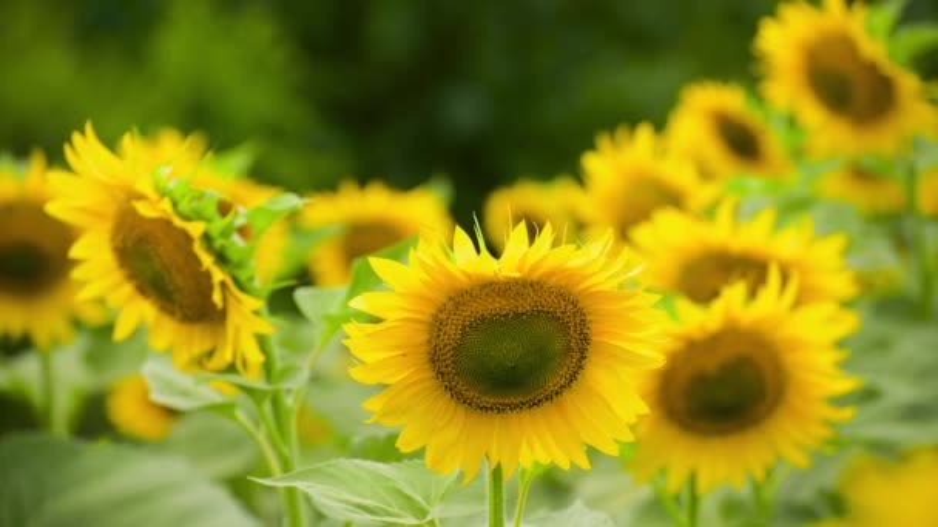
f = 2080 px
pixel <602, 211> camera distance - 1.90 metres.
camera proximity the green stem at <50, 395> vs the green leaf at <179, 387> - The green leaf.
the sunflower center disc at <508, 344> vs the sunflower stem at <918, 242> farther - The sunflower stem.
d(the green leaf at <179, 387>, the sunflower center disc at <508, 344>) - 0.31 metres.
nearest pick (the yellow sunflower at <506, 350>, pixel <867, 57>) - The yellow sunflower at <506, 350>.
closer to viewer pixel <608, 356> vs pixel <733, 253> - Pixel <608, 356>.
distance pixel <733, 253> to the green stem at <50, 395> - 0.65 metres.
